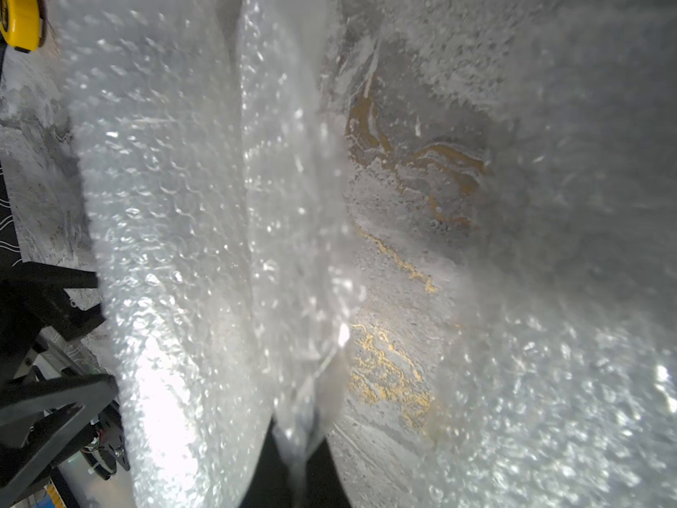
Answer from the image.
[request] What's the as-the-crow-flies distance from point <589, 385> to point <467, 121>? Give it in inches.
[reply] About 4.3 in apart.
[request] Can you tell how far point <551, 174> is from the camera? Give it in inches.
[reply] Point <551, 174> sits about 4.6 in away.
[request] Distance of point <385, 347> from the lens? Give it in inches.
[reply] Looks like 6.3 in.
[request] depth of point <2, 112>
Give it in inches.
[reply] Somewhere near 13.9 in.
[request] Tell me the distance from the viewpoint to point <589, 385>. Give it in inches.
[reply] Roughly 4.9 in.
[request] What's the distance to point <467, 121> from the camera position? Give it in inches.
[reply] Estimated at 4.9 in.
